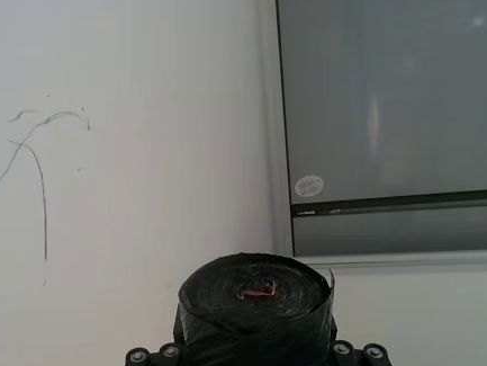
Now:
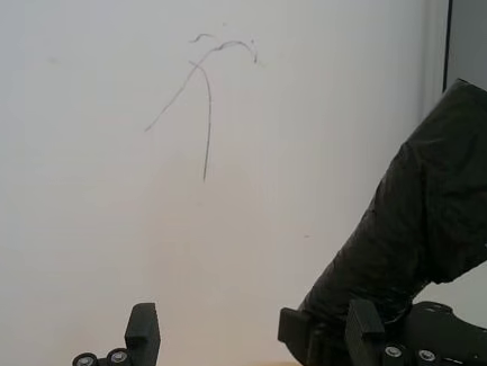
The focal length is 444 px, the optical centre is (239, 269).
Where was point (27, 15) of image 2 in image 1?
out of view
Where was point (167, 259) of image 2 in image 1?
[12, 348]
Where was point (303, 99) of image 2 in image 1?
[146, 156]
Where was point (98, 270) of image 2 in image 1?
out of view
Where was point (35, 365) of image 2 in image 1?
out of view
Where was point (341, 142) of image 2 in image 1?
[192, 188]
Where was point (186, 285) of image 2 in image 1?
out of view
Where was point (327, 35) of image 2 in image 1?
[164, 91]
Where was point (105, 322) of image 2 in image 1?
out of view
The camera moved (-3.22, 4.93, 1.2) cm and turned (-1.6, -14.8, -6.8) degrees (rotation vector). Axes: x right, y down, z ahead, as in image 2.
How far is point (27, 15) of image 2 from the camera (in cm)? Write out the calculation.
Same point in image 1: out of view, so can't triangulate
Estimated depth ≈ 27.4 cm
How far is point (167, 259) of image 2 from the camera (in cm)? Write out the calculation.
Same point in image 1: (12, 348)
Lens distortion: small
With the camera's turn undone = (12, 348) rotated by (1.6, 14.8, 6.8) degrees = (137, 310)
Disparity in y = 310 − 259 = 51 px
Pixels from centre = 310 − 269 = 41 px
Depth = (focal length × move down − pixels from centre × move ahead) ÷ disparity = (444 × 4.93 − 41 × 1.2) ÷ 51 = (2188.92 − 49.2) ÷ 51 = 2139.72 ÷ 51 = 42.0 cm
